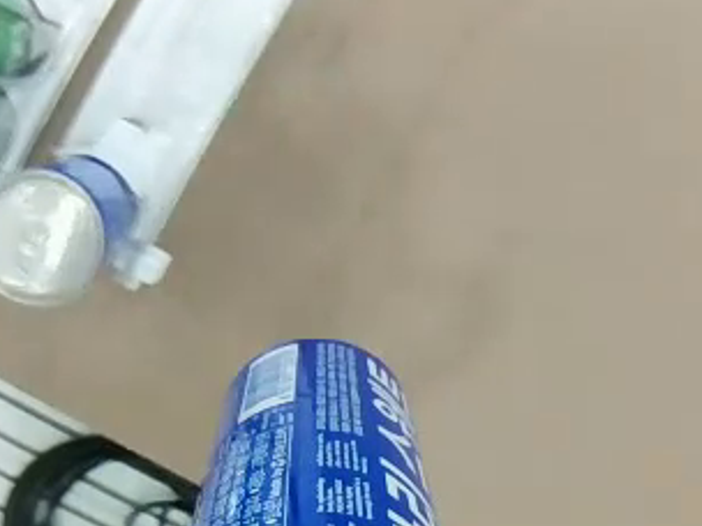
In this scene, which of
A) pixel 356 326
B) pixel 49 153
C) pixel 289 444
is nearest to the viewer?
pixel 289 444

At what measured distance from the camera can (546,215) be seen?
0.47 metres

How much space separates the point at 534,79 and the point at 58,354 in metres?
0.30

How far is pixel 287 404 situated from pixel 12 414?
51.6 centimetres

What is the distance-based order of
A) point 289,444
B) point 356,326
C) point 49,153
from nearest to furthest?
point 289,444
point 49,153
point 356,326

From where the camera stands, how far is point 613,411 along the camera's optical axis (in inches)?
19.52

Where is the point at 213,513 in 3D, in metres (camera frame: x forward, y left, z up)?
(0.140, 0.024, -0.043)

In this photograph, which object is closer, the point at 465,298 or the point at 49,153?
the point at 49,153

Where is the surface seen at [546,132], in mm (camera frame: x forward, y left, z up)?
(460, -108, 75)

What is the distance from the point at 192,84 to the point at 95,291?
0.409 ft

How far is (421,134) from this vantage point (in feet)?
1.49

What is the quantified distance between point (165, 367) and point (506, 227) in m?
0.21

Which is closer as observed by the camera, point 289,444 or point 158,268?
point 289,444

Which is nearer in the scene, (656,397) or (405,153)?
(405,153)

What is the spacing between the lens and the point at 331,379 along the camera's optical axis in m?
0.18

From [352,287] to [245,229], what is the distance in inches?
2.62

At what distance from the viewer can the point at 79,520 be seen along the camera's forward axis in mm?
619

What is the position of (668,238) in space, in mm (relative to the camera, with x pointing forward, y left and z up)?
(479, -188, 18)

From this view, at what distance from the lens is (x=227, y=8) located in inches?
16.66

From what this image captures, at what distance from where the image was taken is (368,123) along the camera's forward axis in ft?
1.48

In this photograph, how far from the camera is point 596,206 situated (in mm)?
471

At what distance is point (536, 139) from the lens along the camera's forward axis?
46.0 cm

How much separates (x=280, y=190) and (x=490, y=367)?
0.519 feet
